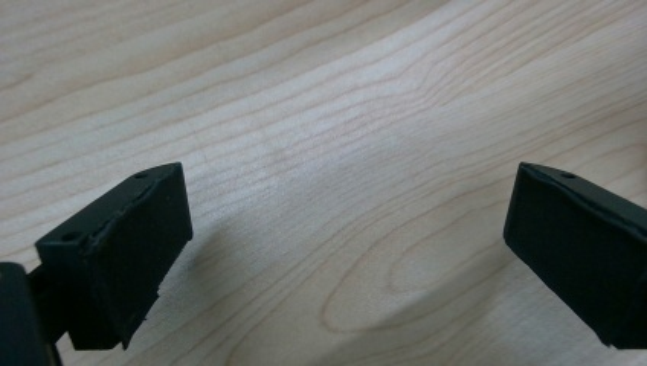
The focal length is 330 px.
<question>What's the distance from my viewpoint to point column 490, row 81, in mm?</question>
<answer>128</answer>
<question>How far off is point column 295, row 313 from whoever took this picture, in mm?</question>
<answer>95</answer>
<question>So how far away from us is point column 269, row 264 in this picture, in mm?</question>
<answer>101</answer>
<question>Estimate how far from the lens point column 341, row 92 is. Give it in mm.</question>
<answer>125</answer>
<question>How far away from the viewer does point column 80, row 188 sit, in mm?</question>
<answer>110</answer>
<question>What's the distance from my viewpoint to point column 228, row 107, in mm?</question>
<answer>122</answer>
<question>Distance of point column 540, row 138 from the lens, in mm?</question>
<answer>118</answer>
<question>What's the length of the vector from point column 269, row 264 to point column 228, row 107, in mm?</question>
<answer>60</answer>
